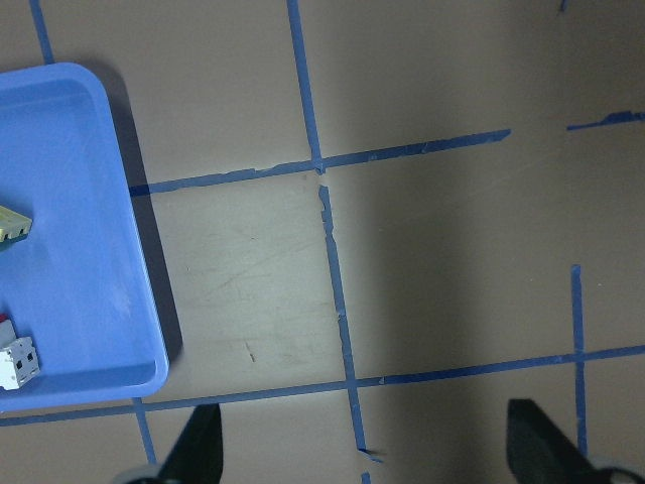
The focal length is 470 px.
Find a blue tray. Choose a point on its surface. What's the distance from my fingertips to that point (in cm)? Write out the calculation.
Where the fingertips would meet: at (361, 411), depth ≈ 16.0 cm
Blue tray: at (75, 284), depth ≈ 49.3 cm
Ahead = object depth − fingertip depth = 49.3 − 16.0 = 33.3 cm
Right of the fingertips ≈ -27.7 cm
Down from the fingertips ≈ -1.4 cm
Straight-line distance = √(ahead² + right² + down²) = √(33.3² + (-27.7)² + (-1.4)²) = 43.3 cm
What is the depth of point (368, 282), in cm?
47.9
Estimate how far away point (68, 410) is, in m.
0.526
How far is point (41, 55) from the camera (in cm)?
44.3
